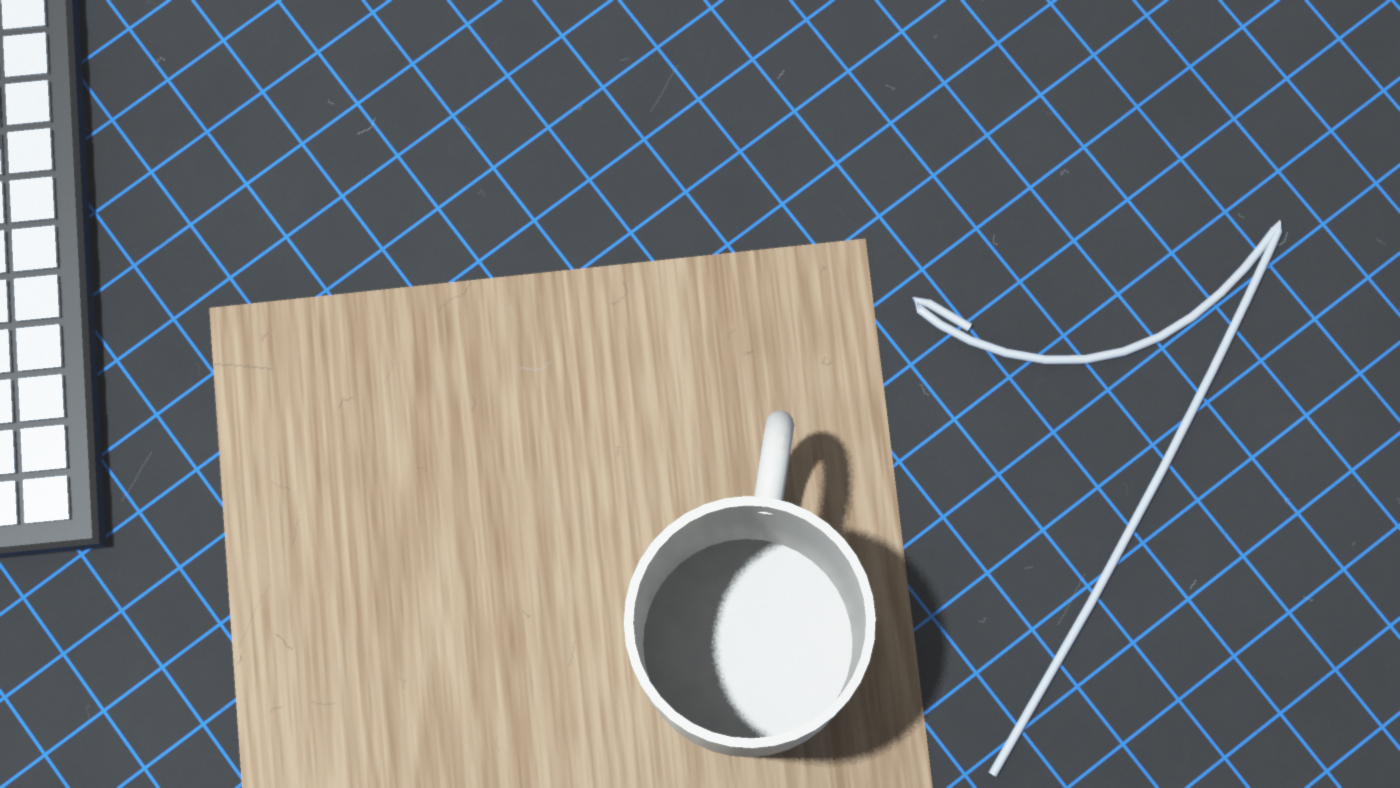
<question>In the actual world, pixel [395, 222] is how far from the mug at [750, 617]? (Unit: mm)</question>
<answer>202 millimeters</answer>
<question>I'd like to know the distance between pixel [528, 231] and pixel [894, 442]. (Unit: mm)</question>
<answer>160 millimeters</answer>
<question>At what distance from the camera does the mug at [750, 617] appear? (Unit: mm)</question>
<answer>859 millimeters</answer>
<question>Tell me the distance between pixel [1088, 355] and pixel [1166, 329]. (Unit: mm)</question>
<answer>31 millimeters</answer>
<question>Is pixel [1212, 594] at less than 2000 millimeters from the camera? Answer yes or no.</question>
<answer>Yes</answer>
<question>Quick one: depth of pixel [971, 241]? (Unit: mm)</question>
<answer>889 millimeters</answer>
